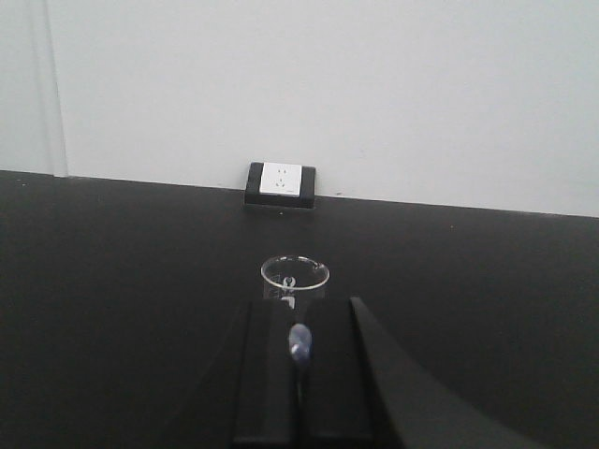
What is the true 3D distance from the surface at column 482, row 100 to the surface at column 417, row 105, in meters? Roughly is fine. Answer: They're about 0.13 m apart.
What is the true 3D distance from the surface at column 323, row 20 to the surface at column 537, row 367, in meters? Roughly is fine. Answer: They're about 0.69 m apart.
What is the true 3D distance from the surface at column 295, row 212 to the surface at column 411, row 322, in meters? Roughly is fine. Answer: They're about 0.39 m apart.
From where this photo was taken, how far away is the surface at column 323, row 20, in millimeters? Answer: Around 892 mm.
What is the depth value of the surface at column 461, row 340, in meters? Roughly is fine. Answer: That's 0.56 m.
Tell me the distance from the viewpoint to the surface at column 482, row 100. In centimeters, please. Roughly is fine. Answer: It's about 93 cm away.
